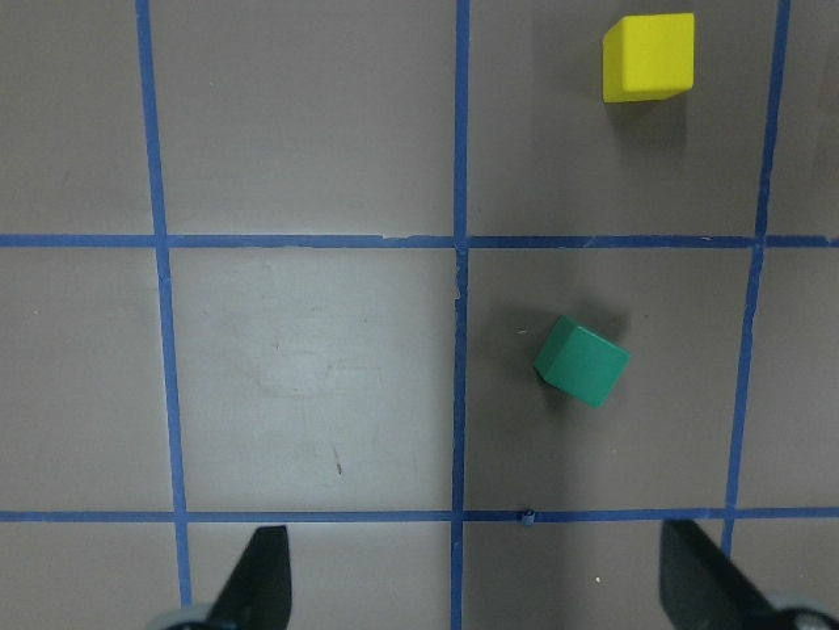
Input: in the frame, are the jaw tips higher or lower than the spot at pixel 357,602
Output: Higher.
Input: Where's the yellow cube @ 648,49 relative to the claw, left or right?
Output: Right.
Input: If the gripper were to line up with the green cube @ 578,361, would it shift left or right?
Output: Right.
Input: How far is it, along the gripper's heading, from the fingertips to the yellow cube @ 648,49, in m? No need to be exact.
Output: 0.28 meters.
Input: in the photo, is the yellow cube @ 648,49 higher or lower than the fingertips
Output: Higher.
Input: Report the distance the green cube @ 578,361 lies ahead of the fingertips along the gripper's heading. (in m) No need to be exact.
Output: 0.29 meters.
